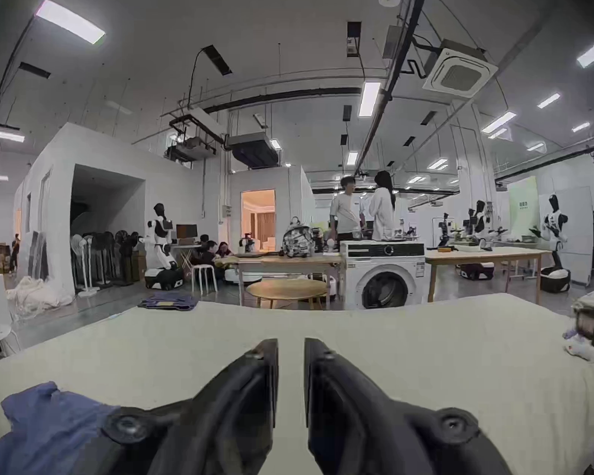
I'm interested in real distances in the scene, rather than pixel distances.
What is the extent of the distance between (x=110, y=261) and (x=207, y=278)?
2.530 metres

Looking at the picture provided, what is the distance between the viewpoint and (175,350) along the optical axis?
49.8cm

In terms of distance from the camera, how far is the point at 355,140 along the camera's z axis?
333.62 inches

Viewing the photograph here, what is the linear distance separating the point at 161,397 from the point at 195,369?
0.438ft

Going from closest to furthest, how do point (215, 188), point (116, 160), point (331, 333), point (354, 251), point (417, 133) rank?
point (331, 333) < point (354, 251) < point (116, 160) < point (215, 188) < point (417, 133)

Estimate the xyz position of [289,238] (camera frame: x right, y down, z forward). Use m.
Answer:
(-0.058, 0.006, 1.700)

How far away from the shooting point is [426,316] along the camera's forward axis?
0.747 m

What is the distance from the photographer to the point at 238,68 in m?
4.052

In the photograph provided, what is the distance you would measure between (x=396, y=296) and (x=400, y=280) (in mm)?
126

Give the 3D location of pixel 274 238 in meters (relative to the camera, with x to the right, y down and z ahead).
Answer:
(-0.697, 0.021, 6.654)

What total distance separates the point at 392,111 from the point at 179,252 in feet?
26.228

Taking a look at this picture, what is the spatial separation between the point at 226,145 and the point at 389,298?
5.364 metres

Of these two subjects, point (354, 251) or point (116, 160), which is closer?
point (354, 251)

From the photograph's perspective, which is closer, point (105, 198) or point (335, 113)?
point (105, 198)

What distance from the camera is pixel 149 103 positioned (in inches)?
176.84

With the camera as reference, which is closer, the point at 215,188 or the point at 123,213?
the point at 123,213

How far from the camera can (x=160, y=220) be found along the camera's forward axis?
3.203 metres

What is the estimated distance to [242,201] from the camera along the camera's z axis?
665.2 centimetres

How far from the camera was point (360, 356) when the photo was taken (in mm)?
522

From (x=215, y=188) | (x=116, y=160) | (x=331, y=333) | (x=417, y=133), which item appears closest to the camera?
(x=331, y=333)

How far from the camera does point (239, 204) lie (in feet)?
21.698

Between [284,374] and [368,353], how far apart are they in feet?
0.826

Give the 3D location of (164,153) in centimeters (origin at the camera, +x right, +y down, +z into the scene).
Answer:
(-374.9, -245.4, 500.8)
